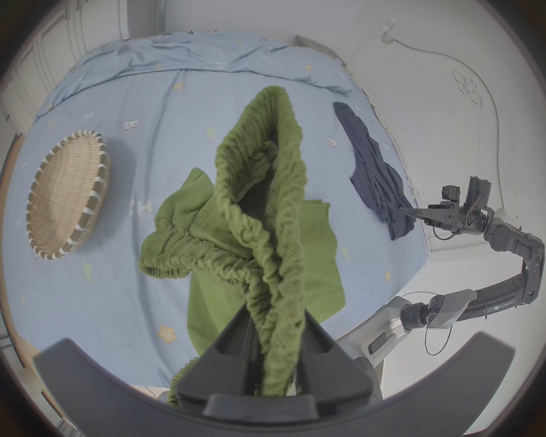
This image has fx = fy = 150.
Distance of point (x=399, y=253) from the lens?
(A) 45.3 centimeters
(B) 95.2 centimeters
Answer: A
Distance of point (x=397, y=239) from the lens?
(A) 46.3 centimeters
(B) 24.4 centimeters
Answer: A
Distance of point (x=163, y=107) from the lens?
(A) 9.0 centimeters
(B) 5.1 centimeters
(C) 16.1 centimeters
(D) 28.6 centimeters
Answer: D
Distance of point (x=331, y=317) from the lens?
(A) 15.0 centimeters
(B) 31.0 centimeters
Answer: B
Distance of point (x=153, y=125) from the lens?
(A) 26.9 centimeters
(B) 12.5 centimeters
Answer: A
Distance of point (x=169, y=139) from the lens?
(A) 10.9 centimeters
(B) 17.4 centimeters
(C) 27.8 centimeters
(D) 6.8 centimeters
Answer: C
